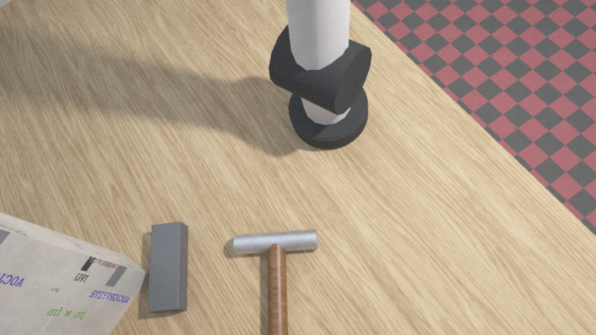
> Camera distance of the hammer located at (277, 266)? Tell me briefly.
Around 544 millimetres.
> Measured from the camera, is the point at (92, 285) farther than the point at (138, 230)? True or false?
False.
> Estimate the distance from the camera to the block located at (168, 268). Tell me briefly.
562 millimetres.
